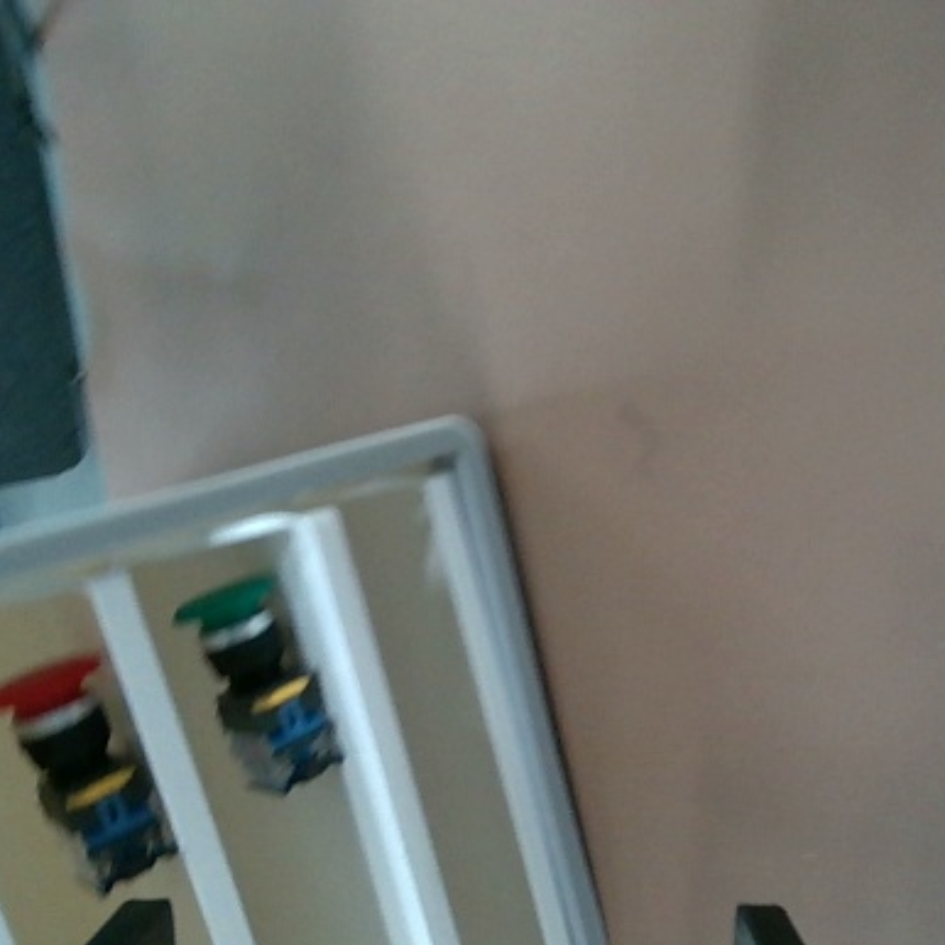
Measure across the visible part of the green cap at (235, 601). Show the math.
Physical size: about 3.5 cm
Edges: (181, 624), (272, 587)
Apparent size = sqrt((272 - 181)^2 + (624 - 587)^2) = 98 px
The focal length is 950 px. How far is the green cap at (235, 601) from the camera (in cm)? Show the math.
Depth = focal length * physical size / apparent size = 950 * 3.5 / 98 = 33.9 cm
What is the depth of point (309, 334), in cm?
45.6
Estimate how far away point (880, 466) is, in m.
0.265
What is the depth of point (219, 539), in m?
0.313
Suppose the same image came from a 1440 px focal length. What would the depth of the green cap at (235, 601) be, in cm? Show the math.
Depth = focal length * physical size / apparent size = 1440 * 3.5 / 98 = 51.4 cm
